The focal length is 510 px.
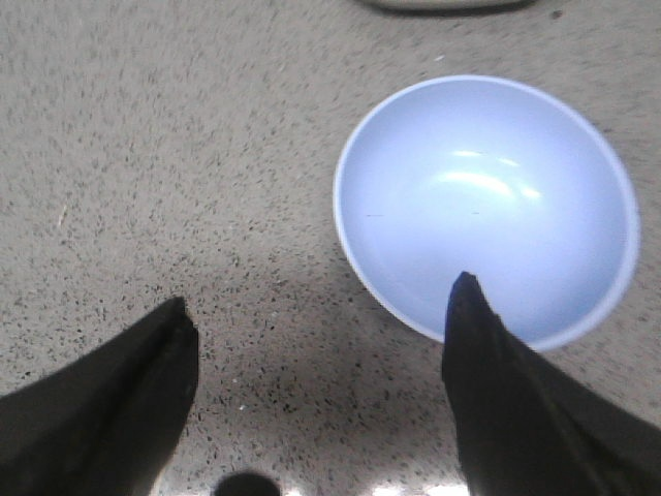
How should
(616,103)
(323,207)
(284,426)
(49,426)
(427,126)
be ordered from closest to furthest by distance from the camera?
(49,426), (284,426), (427,126), (323,207), (616,103)

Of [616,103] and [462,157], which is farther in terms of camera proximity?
[616,103]

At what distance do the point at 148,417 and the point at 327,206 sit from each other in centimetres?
20.9

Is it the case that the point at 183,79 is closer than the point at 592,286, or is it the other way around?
the point at 592,286

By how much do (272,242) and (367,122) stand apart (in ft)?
0.282

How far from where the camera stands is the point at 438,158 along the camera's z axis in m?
0.278

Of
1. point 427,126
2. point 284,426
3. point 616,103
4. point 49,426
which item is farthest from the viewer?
point 616,103

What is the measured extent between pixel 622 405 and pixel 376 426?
120 millimetres

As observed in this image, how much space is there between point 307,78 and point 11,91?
18.5cm

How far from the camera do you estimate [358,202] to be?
25.2 cm

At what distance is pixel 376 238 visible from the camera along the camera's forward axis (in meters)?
0.268

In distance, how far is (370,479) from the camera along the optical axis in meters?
0.237

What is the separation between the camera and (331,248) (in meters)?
0.279

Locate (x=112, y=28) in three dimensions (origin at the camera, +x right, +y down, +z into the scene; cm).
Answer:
(-14.5, -13.0, 33.8)

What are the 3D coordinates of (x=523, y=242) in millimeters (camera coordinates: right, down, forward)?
(101, 9, 267)

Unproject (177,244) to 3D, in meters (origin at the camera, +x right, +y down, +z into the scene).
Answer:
(-0.085, 0.011, 0.281)

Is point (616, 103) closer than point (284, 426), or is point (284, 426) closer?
point (284, 426)

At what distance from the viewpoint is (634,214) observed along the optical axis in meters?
0.224

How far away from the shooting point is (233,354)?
0.847 feet

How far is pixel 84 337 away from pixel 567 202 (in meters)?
0.255

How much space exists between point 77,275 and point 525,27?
1.022 feet

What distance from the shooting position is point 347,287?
270mm

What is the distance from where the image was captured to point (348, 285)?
27.1cm
